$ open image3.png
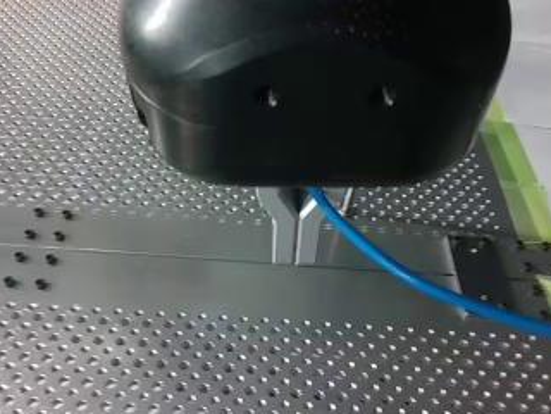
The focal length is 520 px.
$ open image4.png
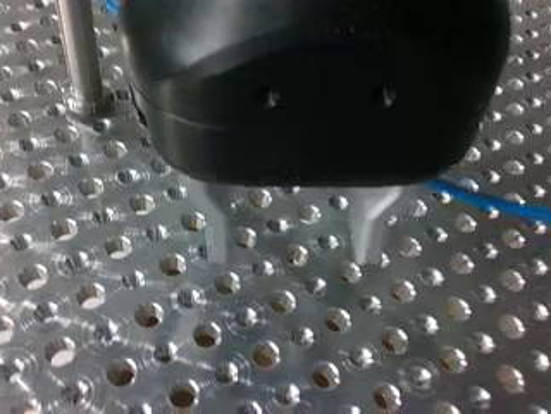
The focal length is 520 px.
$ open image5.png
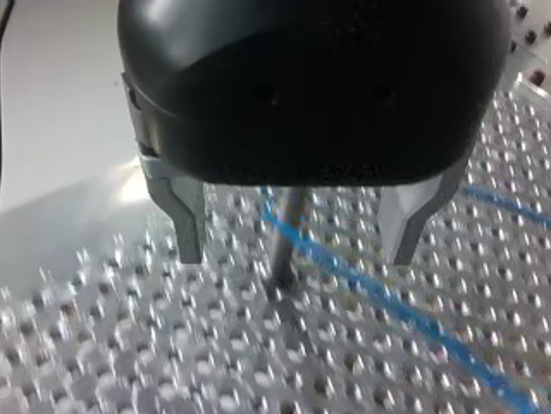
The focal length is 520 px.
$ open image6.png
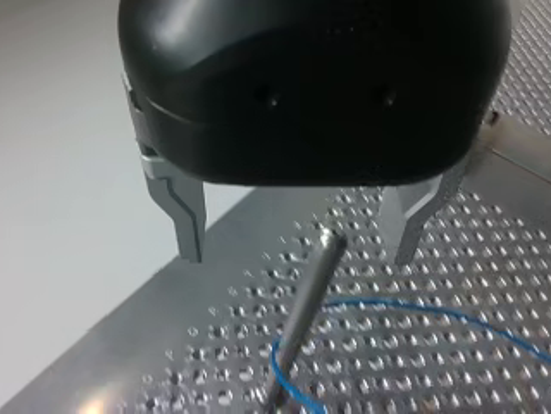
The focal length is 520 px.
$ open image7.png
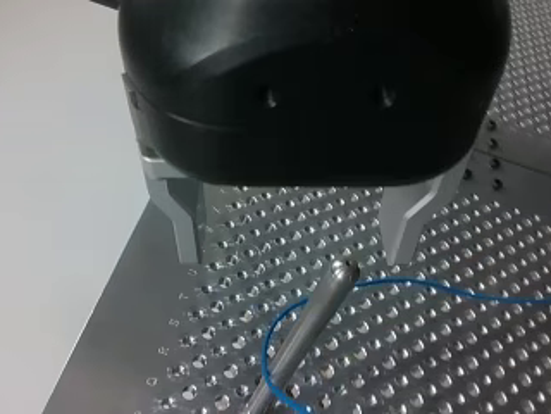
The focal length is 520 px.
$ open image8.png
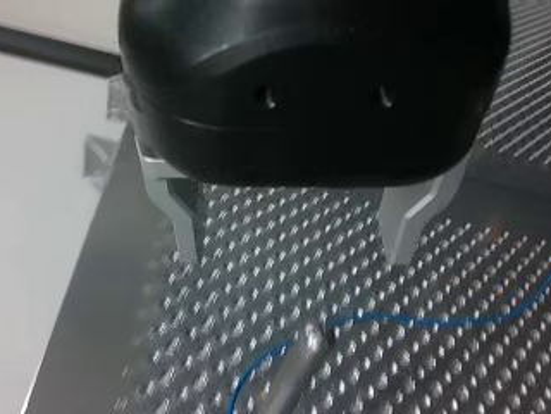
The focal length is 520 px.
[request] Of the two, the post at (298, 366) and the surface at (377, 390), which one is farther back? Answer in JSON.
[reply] {"value": "surface at (377, 390)"}
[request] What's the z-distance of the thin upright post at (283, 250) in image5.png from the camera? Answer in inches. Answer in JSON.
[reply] {"value_in": 10.3}
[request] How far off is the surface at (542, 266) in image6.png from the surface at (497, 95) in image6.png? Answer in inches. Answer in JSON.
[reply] {"value_in": 8.4}
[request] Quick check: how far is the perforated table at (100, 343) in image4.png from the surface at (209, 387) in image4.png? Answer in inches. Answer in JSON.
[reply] {"value_in": 1.4}
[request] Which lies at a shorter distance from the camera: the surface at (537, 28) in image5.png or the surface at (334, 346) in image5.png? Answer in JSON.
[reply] {"value": "surface at (334, 346) in image5.png"}
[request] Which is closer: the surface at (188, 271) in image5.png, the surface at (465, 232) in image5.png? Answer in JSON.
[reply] {"value": "surface at (188, 271) in image5.png"}
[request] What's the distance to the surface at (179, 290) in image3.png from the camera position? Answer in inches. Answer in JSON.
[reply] {"value_in": 20.1}
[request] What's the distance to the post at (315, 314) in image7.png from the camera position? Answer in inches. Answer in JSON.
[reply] {"value_in": 8.2}
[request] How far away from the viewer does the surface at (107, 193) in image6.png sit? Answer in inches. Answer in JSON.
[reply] {"value_in": 15.8}
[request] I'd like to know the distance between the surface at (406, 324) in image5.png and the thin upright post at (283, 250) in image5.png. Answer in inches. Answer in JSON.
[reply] {"value_in": 3.0}
